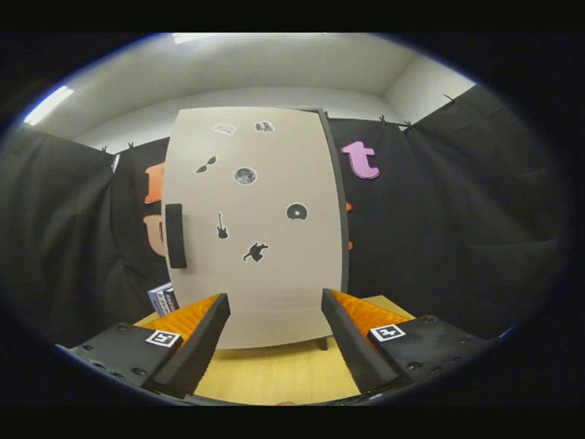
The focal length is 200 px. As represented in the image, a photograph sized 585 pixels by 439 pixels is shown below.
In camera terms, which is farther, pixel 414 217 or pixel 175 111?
pixel 175 111

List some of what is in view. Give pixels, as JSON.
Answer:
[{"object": "upright cabinet door", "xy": [255, 225]}]

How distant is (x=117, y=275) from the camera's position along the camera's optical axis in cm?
85.5

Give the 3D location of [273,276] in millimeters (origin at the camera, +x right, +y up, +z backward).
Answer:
(-39, -141, -414)

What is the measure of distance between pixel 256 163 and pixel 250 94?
1695mm

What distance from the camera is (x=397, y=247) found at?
3.440 feet

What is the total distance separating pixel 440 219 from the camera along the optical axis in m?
0.947

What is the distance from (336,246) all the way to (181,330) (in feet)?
1.368

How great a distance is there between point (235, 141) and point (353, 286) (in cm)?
102.1

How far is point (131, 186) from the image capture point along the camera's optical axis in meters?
1.041

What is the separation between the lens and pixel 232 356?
481mm

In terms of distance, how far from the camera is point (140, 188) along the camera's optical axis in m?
1.036

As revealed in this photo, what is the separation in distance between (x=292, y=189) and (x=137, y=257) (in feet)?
3.804

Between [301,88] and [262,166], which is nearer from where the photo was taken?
[262,166]

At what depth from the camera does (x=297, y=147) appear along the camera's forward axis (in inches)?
18.43

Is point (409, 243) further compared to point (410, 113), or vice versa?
point (410, 113)

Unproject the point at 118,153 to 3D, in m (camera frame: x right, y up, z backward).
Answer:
(-1.438, 0.672, -1.107)

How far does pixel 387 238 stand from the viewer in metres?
1.059
